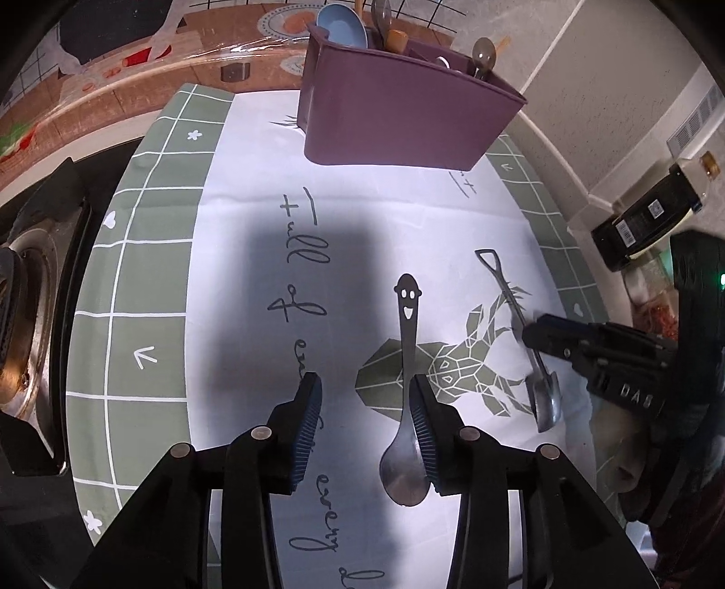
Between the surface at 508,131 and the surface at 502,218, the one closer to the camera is the surface at 502,218.
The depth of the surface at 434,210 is twenty-one centimetres.
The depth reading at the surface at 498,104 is seventeen centimetres.
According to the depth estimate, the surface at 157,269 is thirteen centimetres from the camera.
